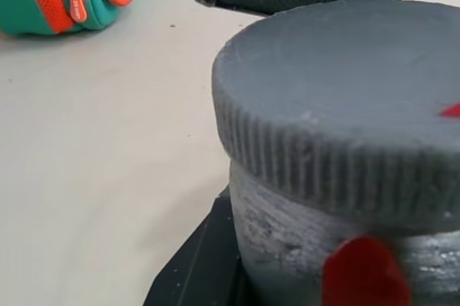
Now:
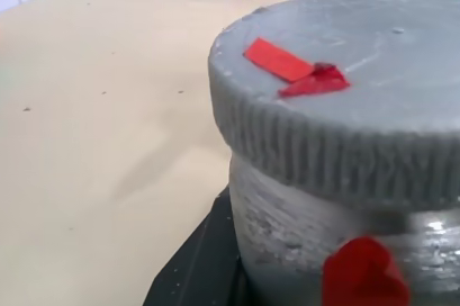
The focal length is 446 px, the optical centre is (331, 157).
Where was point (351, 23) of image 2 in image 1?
moved
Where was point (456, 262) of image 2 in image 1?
moved
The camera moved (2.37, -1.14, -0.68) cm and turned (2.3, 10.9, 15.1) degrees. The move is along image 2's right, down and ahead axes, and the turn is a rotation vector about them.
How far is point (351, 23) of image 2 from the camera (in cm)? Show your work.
Same point in image 1: it moved, so can't triangulate
Estimated depth ≈ 6.7 cm
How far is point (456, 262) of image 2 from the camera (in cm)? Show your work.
Same point in image 1: it moved, so can't triangulate
Estimated depth ≈ 5.5 cm
